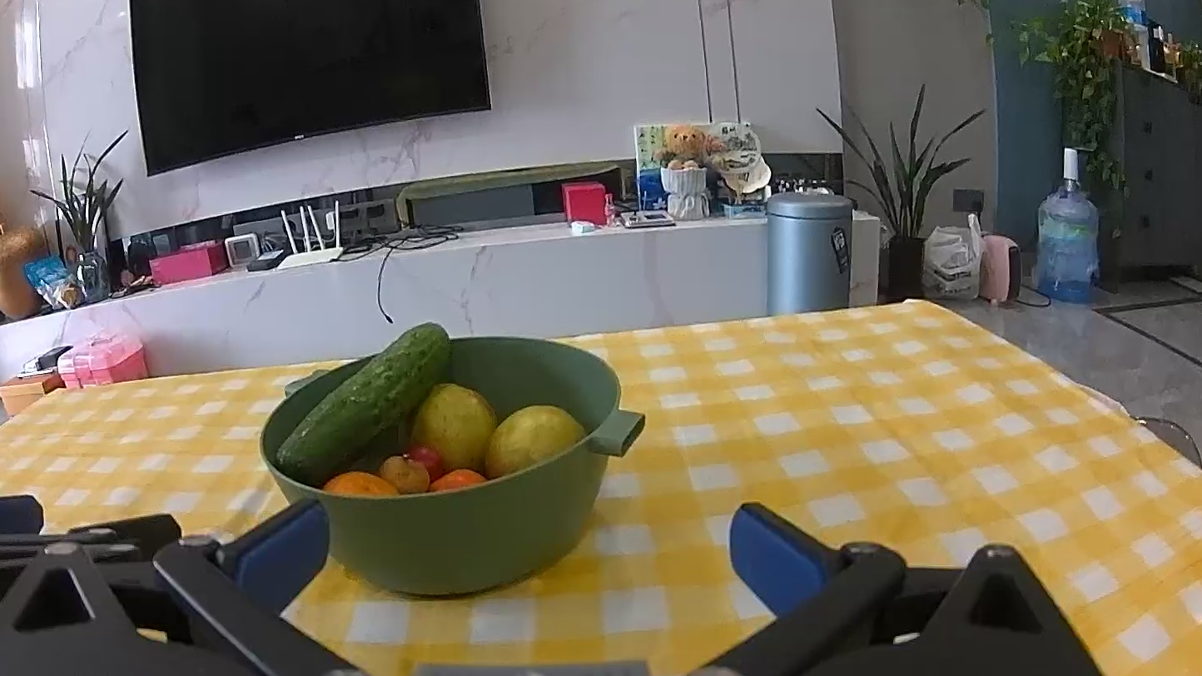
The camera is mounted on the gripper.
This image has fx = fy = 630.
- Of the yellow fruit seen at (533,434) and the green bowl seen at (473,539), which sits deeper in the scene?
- The yellow fruit, it's more distant.
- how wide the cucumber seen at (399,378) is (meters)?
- About 0.035 m, judging by the image.
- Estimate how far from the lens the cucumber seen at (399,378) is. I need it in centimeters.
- Somewhere near 35.2 cm.
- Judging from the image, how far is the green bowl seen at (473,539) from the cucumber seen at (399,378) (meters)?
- Roughly 0.124 m in a straight line.
